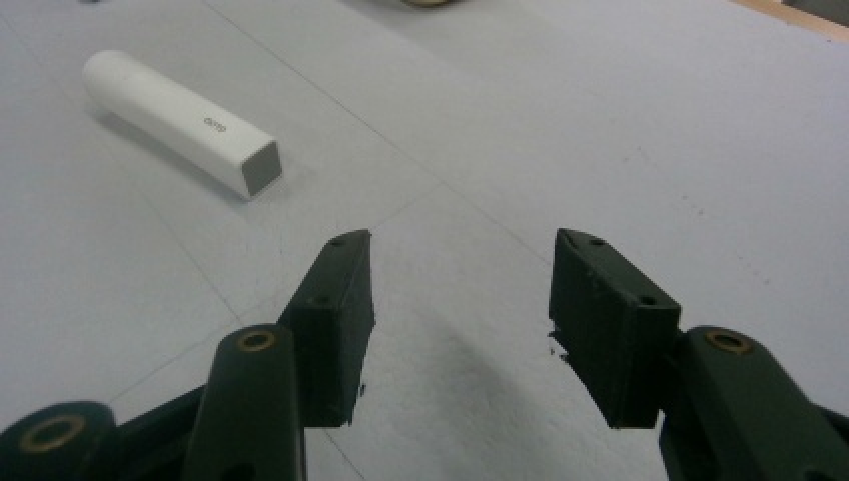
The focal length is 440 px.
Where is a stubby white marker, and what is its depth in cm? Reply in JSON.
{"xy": [225, 145], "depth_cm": 15.4}
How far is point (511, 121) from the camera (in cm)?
20.8
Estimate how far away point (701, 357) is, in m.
0.062
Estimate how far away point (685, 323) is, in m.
0.148
